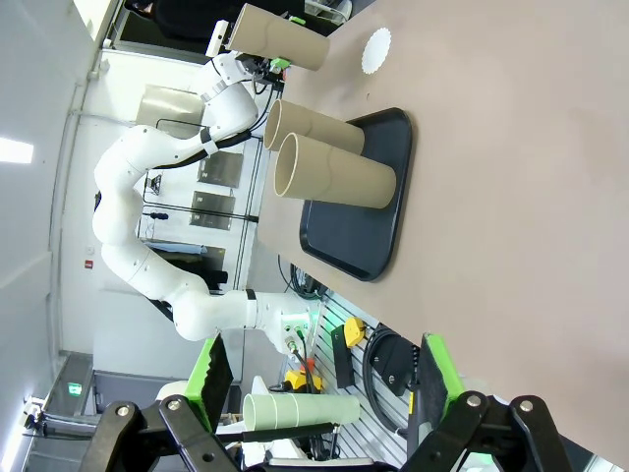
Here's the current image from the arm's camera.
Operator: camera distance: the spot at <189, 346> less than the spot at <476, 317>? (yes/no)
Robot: no
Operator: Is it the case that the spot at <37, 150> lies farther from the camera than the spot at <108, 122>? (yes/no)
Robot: no
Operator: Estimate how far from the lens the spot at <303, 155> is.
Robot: ~0.42 m
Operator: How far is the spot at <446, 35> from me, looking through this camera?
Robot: ~0.41 m
